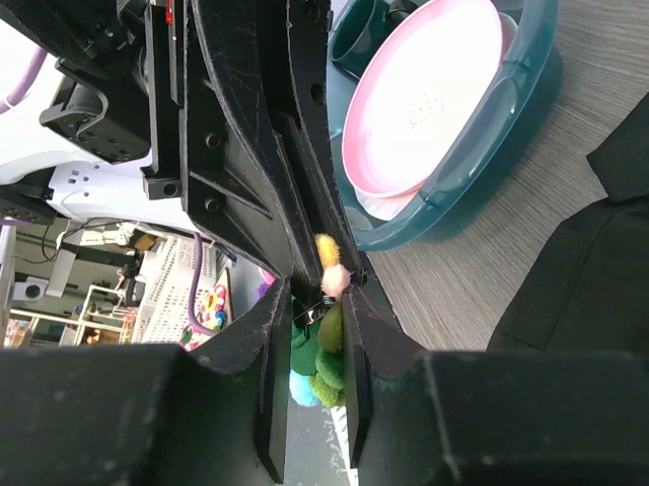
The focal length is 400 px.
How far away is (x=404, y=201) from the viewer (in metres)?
0.356

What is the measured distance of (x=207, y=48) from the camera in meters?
0.139

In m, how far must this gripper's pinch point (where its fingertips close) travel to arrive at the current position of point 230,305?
0.617

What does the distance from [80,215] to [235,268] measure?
0.383 meters

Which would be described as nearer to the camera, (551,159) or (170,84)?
(170,84)

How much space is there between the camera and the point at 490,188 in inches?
13.25

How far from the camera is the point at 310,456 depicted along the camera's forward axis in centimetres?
42.6

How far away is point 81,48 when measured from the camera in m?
0.201

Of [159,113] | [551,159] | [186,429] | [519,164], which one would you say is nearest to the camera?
[186,429]

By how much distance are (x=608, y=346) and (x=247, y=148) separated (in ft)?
0.746

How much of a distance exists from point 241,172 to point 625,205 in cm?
22.3

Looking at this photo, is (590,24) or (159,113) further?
(590,24)

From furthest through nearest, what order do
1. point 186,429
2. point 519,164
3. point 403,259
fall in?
point 403,259
point 519,164
point 186,429

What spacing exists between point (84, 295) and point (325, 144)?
456.4cm

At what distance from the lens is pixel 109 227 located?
1.224m

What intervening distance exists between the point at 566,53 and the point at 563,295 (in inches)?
7.87

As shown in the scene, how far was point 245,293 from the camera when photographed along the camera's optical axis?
0.724m

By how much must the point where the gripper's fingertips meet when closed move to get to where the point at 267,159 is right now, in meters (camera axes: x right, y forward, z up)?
(-0.019, -0.003, 0.049)

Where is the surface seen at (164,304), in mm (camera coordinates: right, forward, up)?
(-346, 849, -133)

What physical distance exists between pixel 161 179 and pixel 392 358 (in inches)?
5.80

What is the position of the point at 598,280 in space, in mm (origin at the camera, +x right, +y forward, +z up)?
(163, 234, -23)

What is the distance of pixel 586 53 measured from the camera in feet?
0.979

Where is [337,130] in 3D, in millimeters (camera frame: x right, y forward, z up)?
(14, 514, 146)

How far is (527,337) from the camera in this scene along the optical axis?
0.266 meters

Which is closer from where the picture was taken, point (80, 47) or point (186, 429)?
point (186, 429)

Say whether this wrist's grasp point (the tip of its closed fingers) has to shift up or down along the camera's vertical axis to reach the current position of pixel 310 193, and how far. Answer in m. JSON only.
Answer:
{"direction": "up", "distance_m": 0.037}

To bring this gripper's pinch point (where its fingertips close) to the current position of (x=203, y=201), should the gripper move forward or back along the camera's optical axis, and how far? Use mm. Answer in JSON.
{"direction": "forward", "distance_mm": 32}
